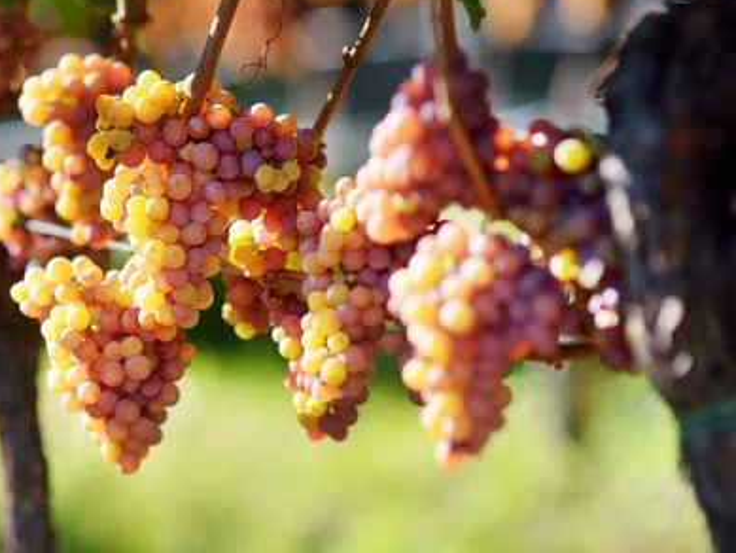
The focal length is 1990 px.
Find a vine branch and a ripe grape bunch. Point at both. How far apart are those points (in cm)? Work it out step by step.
Vine branch: pixel (443, 16), depth ≈ 100.1 cm
Ripe grape bunch: pixel (339, 313), depth ≈ 101.7 cm
Offset across the image ≈ 15.9 cm
Depth offset = 101.7 - 100.1 = 1.6 cm
Distance = √(offset across the image² + depth offset²) = √(15.9² + 1.6²) = 16.0 cm
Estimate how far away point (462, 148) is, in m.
0.946
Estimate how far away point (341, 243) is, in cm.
101.7
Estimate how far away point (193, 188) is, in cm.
107.3
